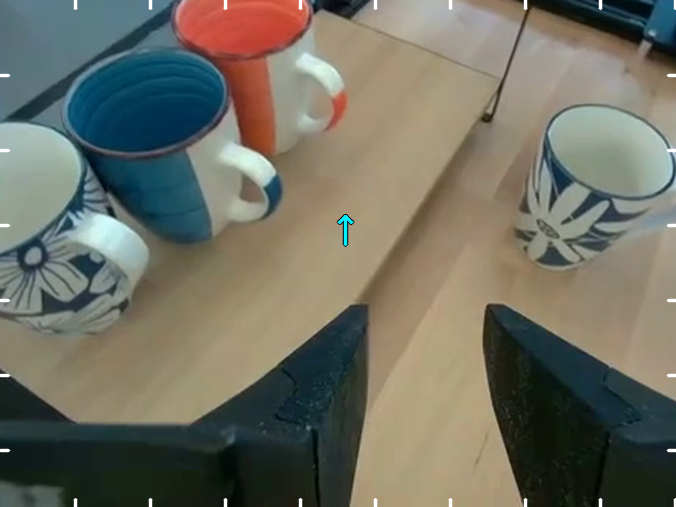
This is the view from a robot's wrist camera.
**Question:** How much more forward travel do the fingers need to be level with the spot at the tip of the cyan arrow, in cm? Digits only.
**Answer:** 24.6

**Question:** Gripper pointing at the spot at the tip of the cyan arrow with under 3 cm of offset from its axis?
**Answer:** Nope

